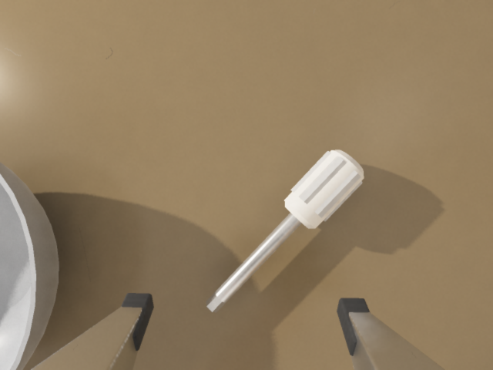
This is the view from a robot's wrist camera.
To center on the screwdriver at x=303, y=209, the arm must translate right.
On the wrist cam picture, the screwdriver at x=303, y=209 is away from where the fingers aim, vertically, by 0.1 centimetres up.
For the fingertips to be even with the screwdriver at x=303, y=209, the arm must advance 6.8 centimetres.
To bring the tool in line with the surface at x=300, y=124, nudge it right.
